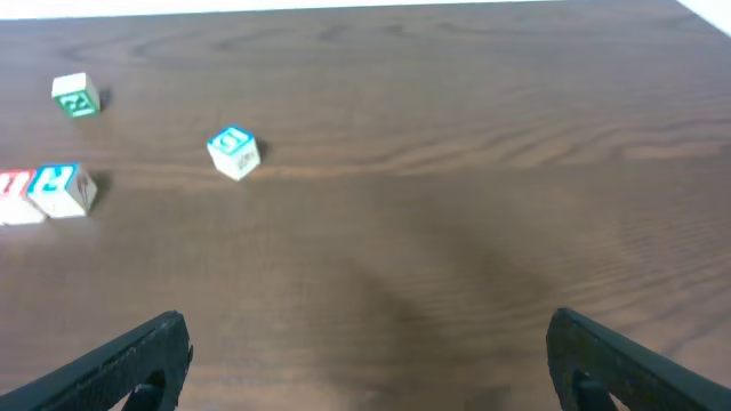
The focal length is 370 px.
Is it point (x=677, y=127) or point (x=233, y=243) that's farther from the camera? point (x=677, y=127)
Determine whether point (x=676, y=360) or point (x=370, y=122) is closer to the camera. point (x=676, y=360)
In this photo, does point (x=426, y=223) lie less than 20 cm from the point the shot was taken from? no
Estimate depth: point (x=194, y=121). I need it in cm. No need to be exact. 38
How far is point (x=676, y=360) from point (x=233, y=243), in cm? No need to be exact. 31
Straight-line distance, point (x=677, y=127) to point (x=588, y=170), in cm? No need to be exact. 13
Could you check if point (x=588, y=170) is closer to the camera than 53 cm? yes
